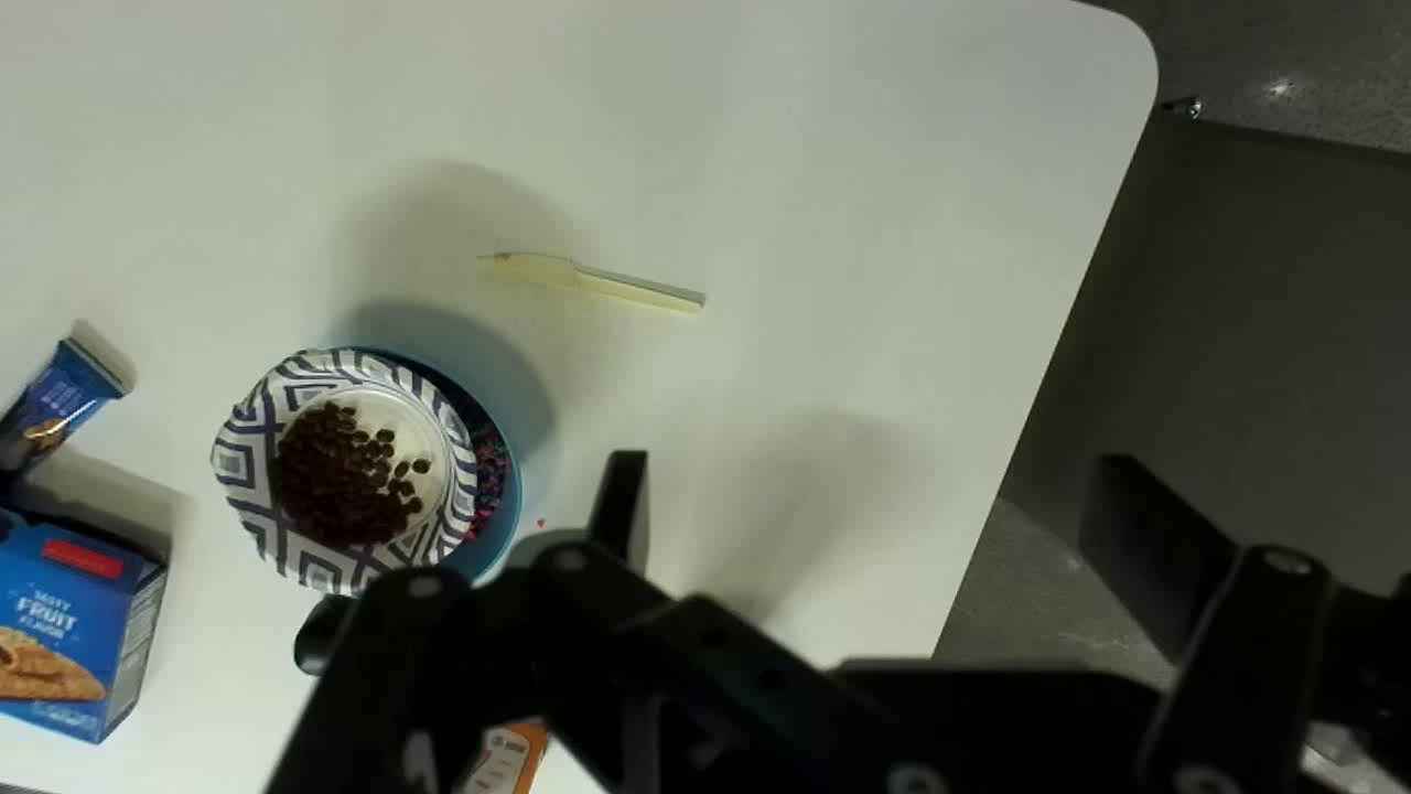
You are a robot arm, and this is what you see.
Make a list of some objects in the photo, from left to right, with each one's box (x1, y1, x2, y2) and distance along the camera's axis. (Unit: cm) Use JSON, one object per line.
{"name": "blue snack box", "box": [0, 506, 166, 743], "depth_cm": 56.8}
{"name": "blue snack bar wrapper", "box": [0, 337, 126, 481], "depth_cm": 54.9}
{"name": "patterned paper bowl", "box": [211, 348, 476, 596], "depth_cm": 50.0}
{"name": "blue bowl", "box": [366, 348, 523, 583], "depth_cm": 51.8}
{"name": "pale yellow plastic knife", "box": [478, 253, 704, 314], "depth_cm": 53.2}

